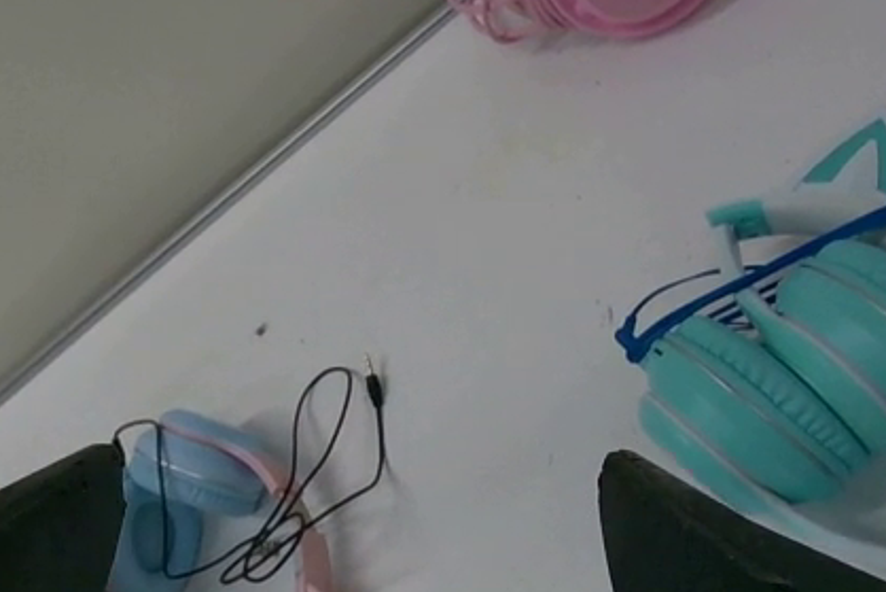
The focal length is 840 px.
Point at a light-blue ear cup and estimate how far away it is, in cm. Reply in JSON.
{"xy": [721, 389], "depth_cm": 30.6}
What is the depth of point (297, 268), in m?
0.619
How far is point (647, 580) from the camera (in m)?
0.122
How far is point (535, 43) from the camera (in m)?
0.547
